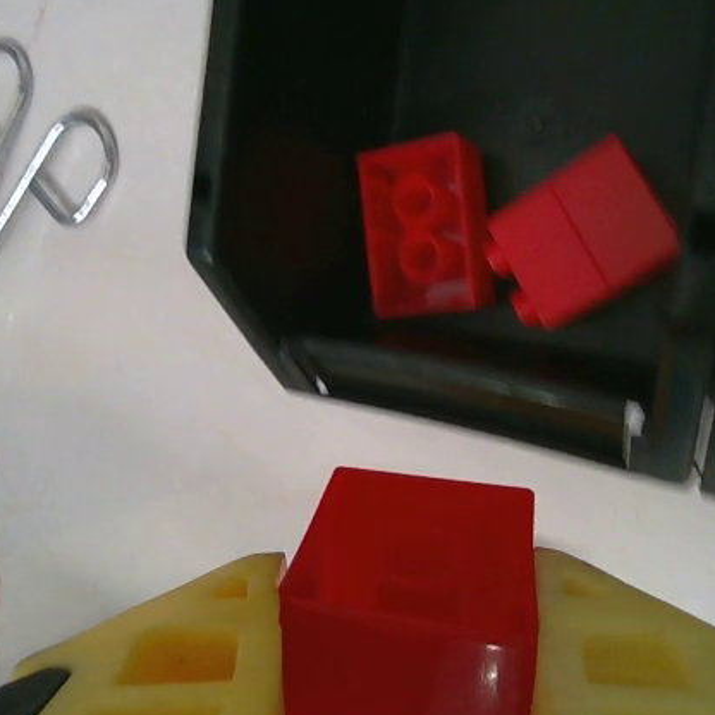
The physical width of the red lego at (592, 232) comes out to 4 cm.
The depth of the red lego at (592, 232) is 17 cm.
